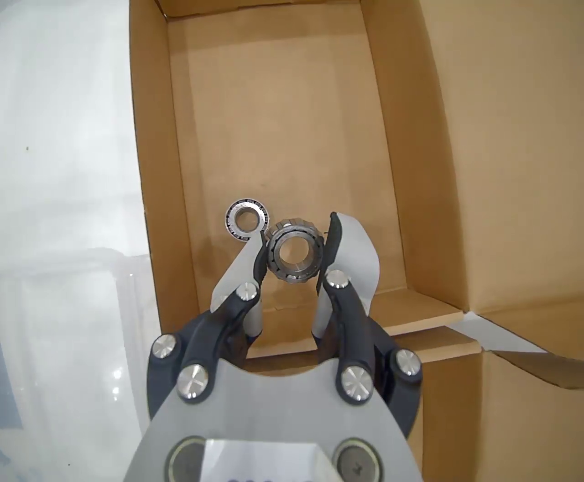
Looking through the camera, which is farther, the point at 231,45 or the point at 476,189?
the point at 231,45

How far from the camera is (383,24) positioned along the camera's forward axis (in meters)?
0.18

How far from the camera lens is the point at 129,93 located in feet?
0.68

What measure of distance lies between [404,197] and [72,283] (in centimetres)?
32.4

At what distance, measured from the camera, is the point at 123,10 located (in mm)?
206

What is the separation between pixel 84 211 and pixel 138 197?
56 mm

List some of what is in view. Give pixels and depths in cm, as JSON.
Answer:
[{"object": "bearing", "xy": [294, 256], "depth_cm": 20.4}, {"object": "box", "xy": [283, 114], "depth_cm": 20.5}]

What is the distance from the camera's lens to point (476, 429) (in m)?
0.15

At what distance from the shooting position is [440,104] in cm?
14.4

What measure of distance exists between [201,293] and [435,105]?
0.24 m

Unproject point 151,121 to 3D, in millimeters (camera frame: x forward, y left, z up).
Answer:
(157, 99, 84)

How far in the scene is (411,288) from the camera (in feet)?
0.66

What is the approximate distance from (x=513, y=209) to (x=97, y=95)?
369 millimetres

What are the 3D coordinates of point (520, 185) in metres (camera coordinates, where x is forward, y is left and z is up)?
(0.133, -0.157, 0.033)

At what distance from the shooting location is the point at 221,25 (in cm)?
20.3

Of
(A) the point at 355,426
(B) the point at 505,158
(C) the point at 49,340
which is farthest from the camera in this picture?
(C) the point at 49,340

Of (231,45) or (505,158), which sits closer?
(505,158)

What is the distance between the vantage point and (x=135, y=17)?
0.14 m
